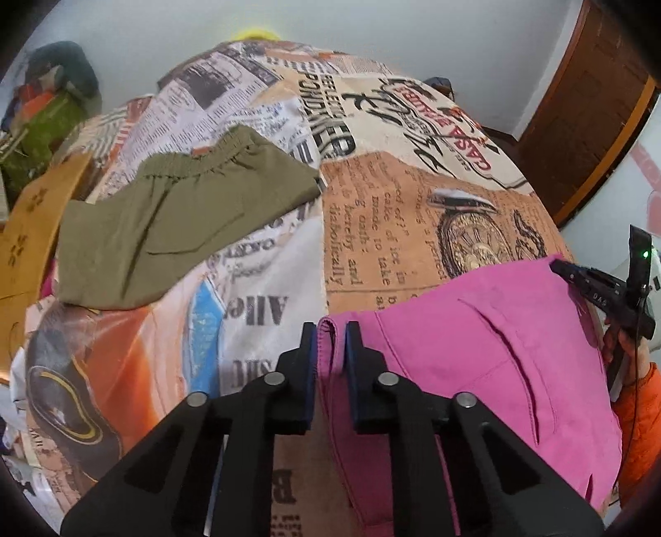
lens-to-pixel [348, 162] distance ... 22.9 cm.
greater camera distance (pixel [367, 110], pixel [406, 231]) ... Pixel [367, 110].
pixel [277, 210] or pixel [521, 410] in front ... Pixel [521, 410].
